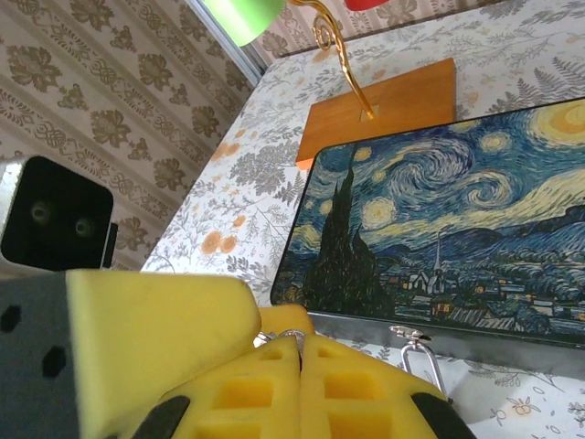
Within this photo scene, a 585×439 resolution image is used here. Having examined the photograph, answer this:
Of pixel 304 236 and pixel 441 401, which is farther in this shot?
pixel 304 236

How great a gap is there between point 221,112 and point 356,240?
60.5 centimetres

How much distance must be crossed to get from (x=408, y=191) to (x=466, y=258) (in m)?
0.075

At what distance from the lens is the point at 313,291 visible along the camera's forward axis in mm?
289

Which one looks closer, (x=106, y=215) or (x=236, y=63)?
(x=106, y=215)

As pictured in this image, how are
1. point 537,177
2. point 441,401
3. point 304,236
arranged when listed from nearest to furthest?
1. point 441,401
2. point 537,177
3. point 304,236

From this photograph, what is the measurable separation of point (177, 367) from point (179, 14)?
2.603 ft

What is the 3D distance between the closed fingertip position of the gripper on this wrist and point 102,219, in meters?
0.115

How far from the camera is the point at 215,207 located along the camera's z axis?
0.595 metres

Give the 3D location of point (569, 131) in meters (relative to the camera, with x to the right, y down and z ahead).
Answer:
(0.187, -0.060, 0.241)

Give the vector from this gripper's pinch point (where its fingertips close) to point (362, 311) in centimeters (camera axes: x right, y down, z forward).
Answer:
(4.7, 3.0, 16.2)

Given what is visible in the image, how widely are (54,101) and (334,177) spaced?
0.503 meters

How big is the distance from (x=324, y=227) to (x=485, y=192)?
0.131 m

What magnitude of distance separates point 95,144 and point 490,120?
61.0cm

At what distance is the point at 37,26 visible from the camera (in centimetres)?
54.1

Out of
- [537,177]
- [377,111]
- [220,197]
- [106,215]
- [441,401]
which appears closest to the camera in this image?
[441,401]

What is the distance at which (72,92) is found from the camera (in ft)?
1.917

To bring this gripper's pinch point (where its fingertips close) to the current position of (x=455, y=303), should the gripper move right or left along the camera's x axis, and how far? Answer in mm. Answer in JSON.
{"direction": "right", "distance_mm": 100}

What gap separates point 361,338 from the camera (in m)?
0.318

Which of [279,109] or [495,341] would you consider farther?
[279,109]

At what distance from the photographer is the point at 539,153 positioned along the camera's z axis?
244mm

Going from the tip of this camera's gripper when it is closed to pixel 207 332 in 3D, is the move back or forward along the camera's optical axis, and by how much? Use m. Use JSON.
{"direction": "back", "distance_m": 0.018}

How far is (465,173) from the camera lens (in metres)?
0.269

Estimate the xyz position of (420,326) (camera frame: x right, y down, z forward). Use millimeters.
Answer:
(81, 69, 229)

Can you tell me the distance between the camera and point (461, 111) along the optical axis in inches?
16.36

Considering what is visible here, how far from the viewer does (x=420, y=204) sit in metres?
0.276

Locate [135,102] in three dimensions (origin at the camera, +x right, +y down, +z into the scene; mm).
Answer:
(-297, -217, 660)
